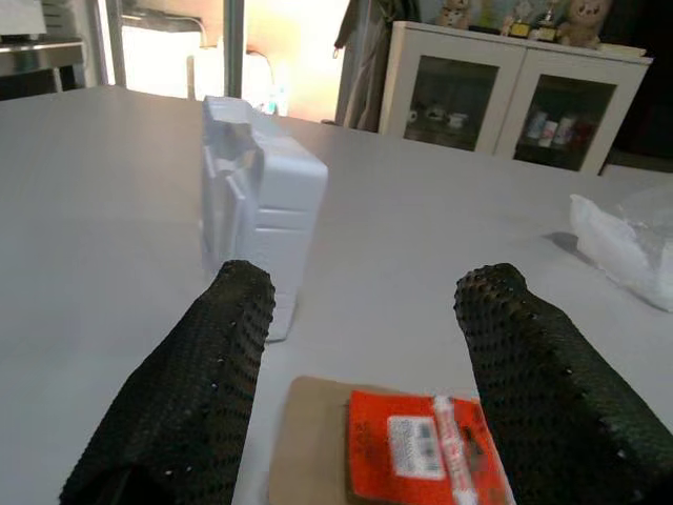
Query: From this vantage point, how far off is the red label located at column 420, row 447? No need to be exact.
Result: 17 centimetres
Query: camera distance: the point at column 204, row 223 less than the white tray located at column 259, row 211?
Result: nope
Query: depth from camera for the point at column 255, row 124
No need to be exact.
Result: 22 centimetres
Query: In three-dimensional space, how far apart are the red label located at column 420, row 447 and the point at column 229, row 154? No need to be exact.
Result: 18 centimetres
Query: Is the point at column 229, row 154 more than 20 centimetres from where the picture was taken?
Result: yep
